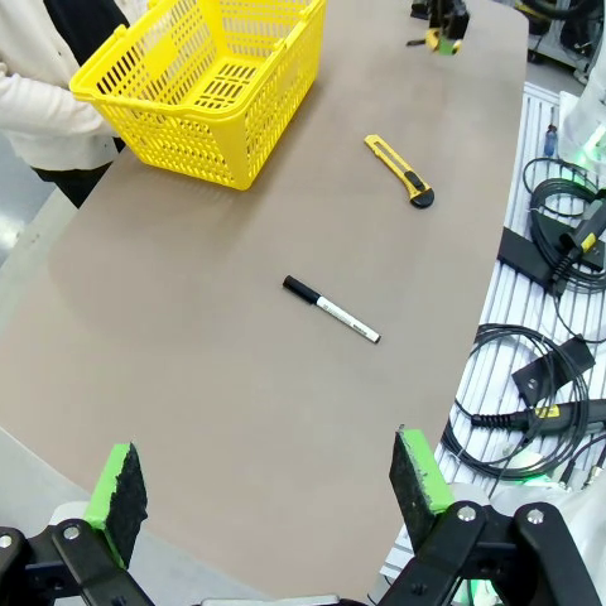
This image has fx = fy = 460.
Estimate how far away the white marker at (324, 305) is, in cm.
55.8
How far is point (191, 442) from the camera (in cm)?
51.1
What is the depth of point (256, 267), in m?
0.586
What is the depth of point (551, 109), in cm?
79.9
